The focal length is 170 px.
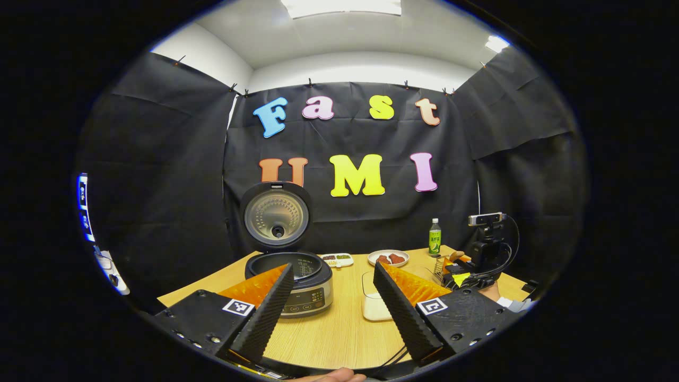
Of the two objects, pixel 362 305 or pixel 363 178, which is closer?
pixel 362 305

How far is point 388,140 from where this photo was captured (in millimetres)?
1050

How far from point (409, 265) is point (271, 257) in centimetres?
54.7

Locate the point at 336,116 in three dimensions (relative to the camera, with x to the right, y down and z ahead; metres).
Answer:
(-0.016, -0.588, 1.057)

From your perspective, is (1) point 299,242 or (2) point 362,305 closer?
(2) point 362,305

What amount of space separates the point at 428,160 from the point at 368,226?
618 mm

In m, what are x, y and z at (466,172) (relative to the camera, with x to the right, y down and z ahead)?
(0.845, -0.145, 0.883)

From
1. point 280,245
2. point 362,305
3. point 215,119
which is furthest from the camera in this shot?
point 215,119

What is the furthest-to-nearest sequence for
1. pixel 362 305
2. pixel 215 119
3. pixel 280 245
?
pixel 215 119, pixel 280 245, pixel 362 305

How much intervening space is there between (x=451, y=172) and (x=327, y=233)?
2.975 ft

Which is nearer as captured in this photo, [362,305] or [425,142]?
[362,305]

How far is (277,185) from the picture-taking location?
0.492 m

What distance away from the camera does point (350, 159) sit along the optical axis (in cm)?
102.9

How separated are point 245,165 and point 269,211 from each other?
2.202 feet

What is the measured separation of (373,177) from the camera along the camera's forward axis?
101.8 centimetres

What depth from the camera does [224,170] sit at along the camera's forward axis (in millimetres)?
961

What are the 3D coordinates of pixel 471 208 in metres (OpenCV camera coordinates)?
(0.862, 0.120, 0.846)

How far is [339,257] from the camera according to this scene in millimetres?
785

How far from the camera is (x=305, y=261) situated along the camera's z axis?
473mm

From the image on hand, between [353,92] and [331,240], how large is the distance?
1207mm

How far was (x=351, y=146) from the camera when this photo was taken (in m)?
1.038

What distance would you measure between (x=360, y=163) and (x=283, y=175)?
0.485 m

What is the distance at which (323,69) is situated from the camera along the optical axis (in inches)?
48.56
